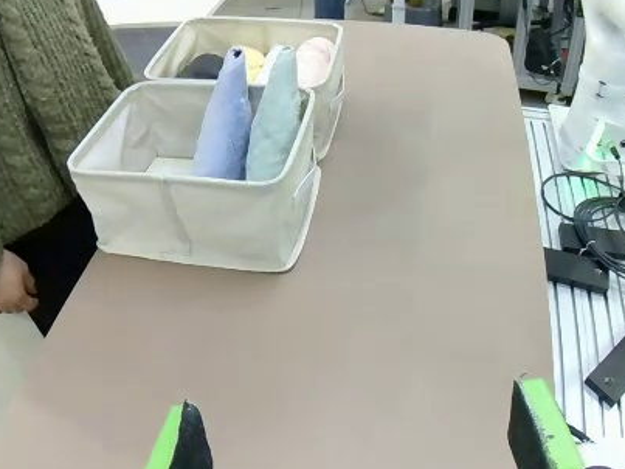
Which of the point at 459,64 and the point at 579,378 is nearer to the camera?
the point at 579,378

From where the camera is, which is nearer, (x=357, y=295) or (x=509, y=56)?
(x=357, y=295)

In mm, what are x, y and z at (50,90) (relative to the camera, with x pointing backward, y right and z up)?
(-676, -347, 192)

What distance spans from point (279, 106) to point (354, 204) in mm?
182

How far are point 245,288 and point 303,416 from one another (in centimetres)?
18.7

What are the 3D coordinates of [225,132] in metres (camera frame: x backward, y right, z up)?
(-0.706, -0.111, 0.130)

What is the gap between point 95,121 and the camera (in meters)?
0.771

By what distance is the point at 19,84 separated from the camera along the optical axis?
2.117 feet

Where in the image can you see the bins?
[200,170]

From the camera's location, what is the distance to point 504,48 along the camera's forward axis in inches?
44.25

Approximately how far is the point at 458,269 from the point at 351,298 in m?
0.144

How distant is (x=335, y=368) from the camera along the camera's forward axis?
598 mm

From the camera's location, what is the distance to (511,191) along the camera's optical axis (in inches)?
31.25

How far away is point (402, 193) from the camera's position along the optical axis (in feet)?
2.605

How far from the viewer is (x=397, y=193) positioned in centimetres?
79.4

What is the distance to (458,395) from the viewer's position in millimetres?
567

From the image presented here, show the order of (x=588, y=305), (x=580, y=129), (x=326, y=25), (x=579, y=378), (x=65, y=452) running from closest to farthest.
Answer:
1. (x=65, y=452)
2. (x=579, y=378)
3. (x=588, y=305)
4. (x=326, y=25)
5. (x=580, y=129)

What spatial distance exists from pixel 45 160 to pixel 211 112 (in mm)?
243
